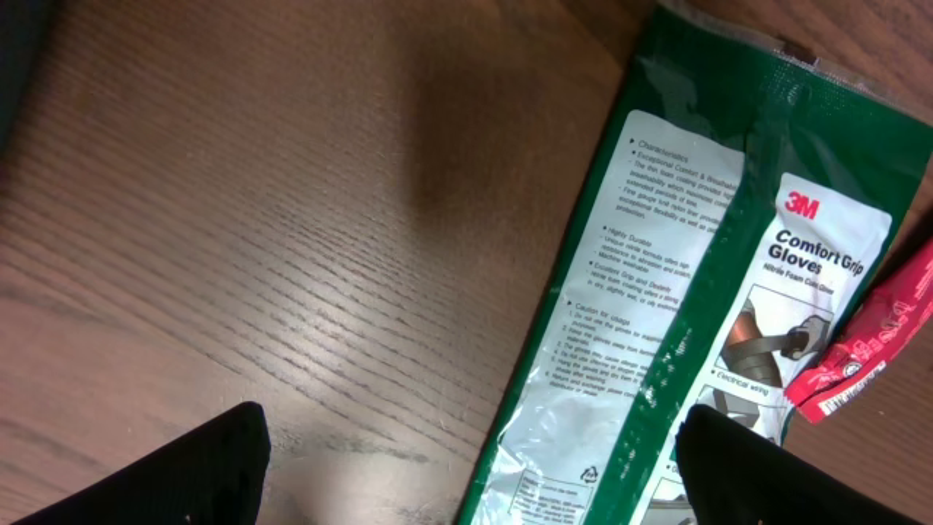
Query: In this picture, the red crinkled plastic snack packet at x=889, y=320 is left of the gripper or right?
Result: right
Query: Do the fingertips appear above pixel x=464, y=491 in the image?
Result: yes
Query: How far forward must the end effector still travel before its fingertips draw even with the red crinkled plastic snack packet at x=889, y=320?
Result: 0.100 m
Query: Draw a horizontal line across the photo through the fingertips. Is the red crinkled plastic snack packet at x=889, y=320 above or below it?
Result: above
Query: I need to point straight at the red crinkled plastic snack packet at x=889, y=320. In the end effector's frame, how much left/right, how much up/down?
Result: 0.181 m right and 0.039 m down
